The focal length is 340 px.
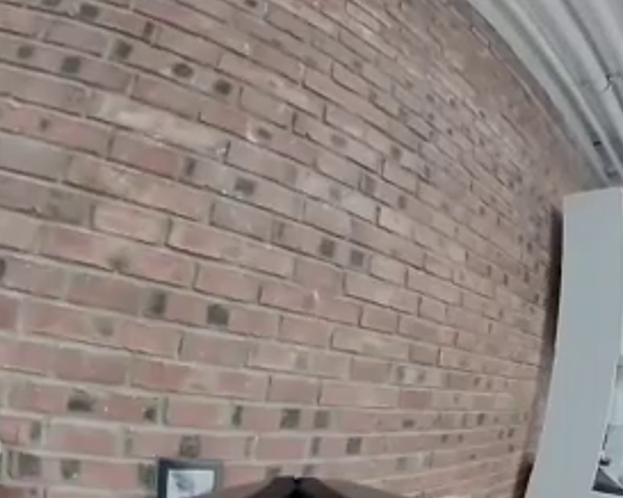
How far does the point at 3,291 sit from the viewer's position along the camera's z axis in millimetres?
379

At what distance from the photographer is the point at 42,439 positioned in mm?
368

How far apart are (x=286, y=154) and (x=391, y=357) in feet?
1.59

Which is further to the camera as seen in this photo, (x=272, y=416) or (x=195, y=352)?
(x=272, y=416)

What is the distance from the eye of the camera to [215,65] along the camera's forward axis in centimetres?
60.1

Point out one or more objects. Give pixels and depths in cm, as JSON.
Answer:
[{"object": "white cabinet", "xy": [596, 359], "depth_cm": 99.9}]

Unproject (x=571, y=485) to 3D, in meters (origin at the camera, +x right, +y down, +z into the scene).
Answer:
(0.949, 0.785, 0.886)

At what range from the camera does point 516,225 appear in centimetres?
113.3

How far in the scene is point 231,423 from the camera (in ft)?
1.74

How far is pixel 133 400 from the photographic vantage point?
452 millimetres

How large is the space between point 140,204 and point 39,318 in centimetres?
22.6

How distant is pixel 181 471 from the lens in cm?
45.4

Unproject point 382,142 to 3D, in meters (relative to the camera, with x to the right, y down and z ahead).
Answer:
(0.162, -0.247, 0.801)

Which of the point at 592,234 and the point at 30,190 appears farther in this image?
the point at 592,234

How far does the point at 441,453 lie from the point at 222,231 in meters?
0.81

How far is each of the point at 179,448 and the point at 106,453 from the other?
11.7 cm

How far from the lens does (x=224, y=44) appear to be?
0.62 metres

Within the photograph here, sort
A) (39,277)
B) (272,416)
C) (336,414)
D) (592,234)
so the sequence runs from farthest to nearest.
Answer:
(592,234)
(336,414)
(272,416)
(39,277)
